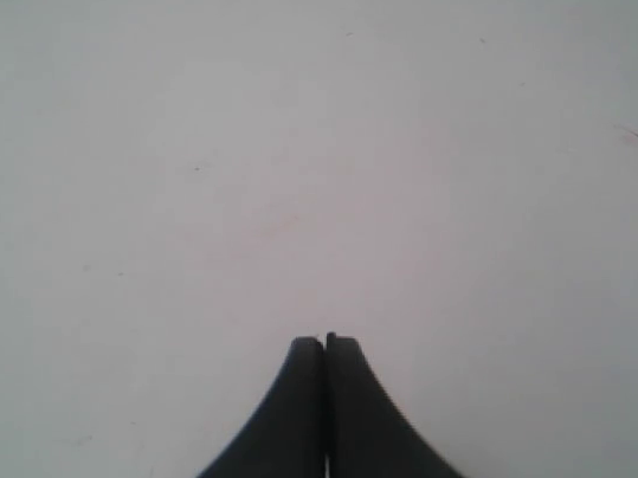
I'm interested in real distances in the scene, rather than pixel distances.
<question>how far is it pixel (569, 445) to pixel (174, 433)
A rough figure will do.</question>
<answer>Around 158 millimetres</answer>
<question>What's the distance to pixel (368, 291) from the camera position? A rough figure will do.</question>
<answer>Around 284 millimetres</answer>
<question>How far from the camera would you say pixel (335, 12) is? A rough figure will do.</question>
<answer>Around 447 millimetres</answer>
<question>In terms of distance to the camera, which is greater: pixel (564, 23) or pixel (562, 265)?</question>
<answer>Pixel (564, 23)</answer>
